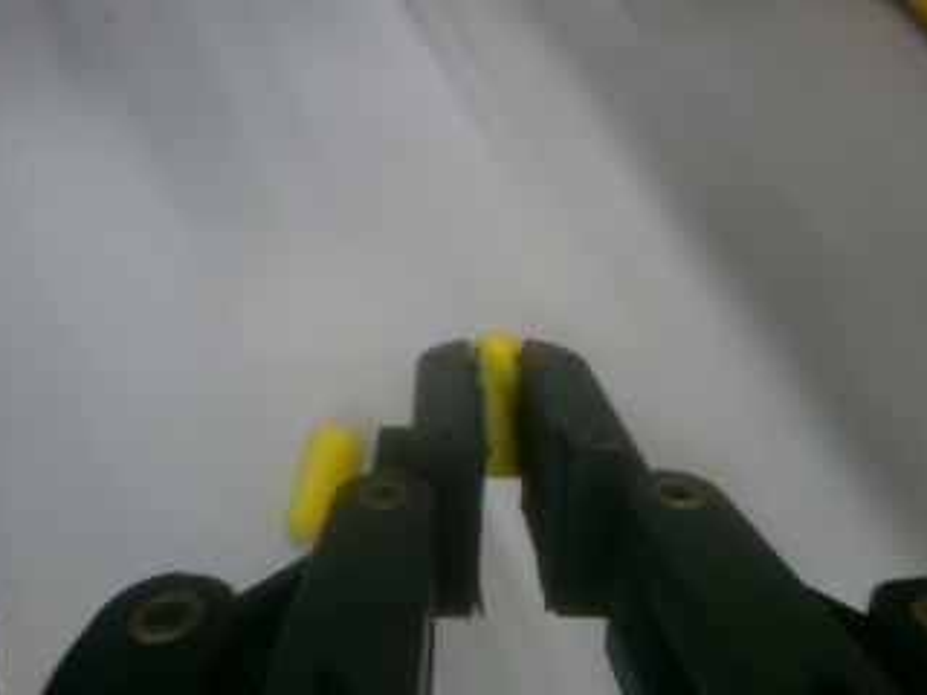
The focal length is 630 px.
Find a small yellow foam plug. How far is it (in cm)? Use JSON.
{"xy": [334, 450], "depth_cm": 13.4}
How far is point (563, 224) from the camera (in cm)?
16.5
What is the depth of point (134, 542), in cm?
14.2
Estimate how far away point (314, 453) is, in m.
0.14
